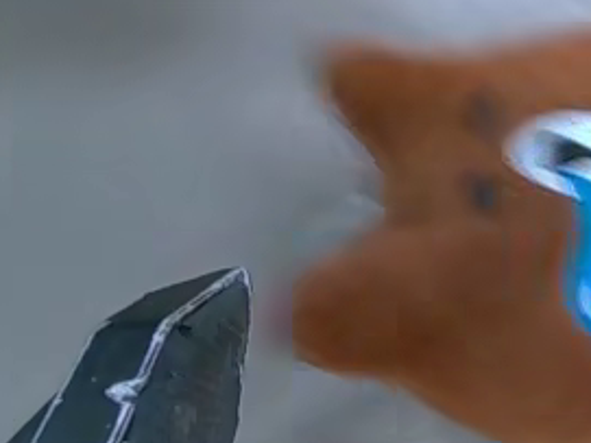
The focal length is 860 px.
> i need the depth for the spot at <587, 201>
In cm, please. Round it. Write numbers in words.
fifteen centimetres
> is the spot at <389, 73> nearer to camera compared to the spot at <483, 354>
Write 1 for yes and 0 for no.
0
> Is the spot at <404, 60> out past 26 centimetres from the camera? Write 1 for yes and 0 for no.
0
